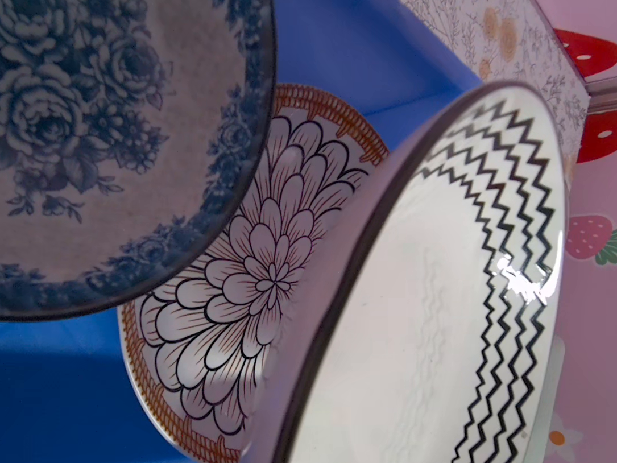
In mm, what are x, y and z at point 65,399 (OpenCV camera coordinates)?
(-120, 78, 165)

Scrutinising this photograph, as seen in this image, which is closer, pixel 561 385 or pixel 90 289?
pixel 90 289

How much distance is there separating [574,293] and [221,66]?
0.696 m

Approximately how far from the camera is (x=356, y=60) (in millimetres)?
198

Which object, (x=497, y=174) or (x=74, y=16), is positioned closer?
(x=74, y=16)

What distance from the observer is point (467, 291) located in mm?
200

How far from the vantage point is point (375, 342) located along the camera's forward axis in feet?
0.524

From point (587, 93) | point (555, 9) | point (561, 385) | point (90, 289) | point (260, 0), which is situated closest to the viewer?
point (90, 289)

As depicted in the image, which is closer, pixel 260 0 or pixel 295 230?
pixel 260 0

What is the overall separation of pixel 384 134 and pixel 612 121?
60.7cm

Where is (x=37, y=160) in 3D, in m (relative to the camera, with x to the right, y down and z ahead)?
(-0.084, -0.021, 0.109)

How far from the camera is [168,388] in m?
0.175

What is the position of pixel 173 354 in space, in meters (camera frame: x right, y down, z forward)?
(-0.071, 0.060, 0.186)

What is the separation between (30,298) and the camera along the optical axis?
78 millimetres

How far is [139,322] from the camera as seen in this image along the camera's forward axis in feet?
0.532

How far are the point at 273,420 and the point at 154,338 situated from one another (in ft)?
0.436

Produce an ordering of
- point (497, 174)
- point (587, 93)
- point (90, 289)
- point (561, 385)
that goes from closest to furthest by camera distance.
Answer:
1. point (90, 289)
2. point (497, 174)
3. point (561, 385)
4. point (587, 93)

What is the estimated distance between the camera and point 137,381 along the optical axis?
0.153 m

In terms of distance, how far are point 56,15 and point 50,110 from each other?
0.084 ft

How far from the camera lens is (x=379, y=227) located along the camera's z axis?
0.245 ft

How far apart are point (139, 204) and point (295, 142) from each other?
0.129 m

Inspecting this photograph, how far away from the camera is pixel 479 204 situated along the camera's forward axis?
172mm

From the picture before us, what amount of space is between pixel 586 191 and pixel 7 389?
78.2cm
